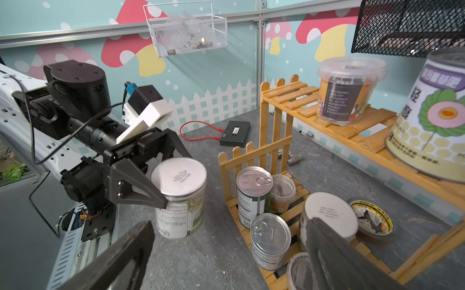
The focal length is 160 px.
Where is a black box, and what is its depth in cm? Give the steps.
Pixel: (233, 138)
Opposite edges: (223, 132), (247, 134)
Apparent span = √((247 - 223)² + (134 - 132)²) = 24 px
True span ≈ 10.3 cm
Depth = focal length × true span / apparent span = 160 × 10.3 / 24 = 68.7 cm
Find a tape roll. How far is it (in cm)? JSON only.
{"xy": [378, 226], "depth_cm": 38.0}
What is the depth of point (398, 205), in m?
0.418
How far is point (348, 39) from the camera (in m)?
0.483
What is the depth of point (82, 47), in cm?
54.5
